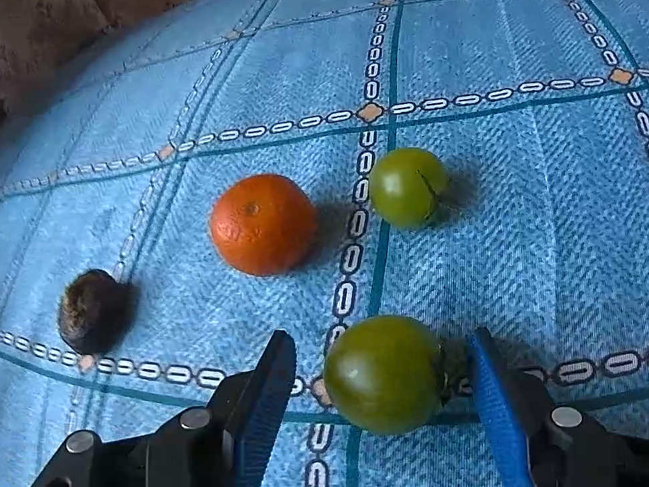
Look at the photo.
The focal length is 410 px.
### Using screen coordinates where y increases downward, is the dy needed to move a cursor from the orange round fruit @ (264, 222) to the green fruit @ (382, 370) negative or positive?
1. positive
2. negative
1

### Counting pixel rows from the top of the image, which of the orange round fruit @ (264, 222) or the green fruit @ (382, 370) has the higher row index?
1. the green fruit
2. the orange round fruit
1

### A box must be placed so both the green fruit @ (382, 370) and the orange round fruit @ (264, 222) are to its right in the image. Which one should it sit just beside, the green fruit @ (382, 370) or the orange round fruit @ (264, 222)?
1. the orange round fruit
2. the green fruit
1

### Printed on a clear overhead transparency and flipped over, which side of the orange round fruit @ (264, 222) would the green fruit @ (382, 370) show up on, left or right?
1. right
2. left
2

